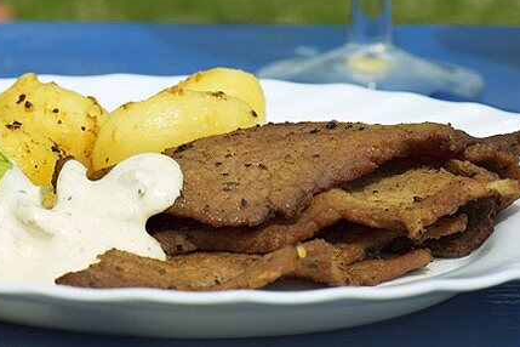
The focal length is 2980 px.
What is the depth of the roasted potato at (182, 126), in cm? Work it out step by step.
Edges: (91, 167), (257, 116)
True size ≈ 4.6 cm
Apparent size = √((257 - 91)² + (167 - 116)²) = 174 px
Depth = focal length × true size / apparent size = 2980 × 4.6 / 174 = 78.8 cm
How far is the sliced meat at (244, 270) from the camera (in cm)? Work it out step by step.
Edges: (61, 277), (433, 260)
True size ≈ 8.8 cm
Apparent size = √((433 - 61)² + (277 - 260)²) = 372 px
Depth = focal length × true size / apparent size = 2980 × 8.8 / 372 = 70.5 cm
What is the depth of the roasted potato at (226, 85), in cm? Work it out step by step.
Edges: (180, 82), (265, 121)
True size ≈ 2.6 cm
Apparent size = √((265 - 180)² + (121 - 82)²) = 94 px
Depth = focal length × true size / apparent size = 2980 × 2.6 / 94 = 82.4 cm
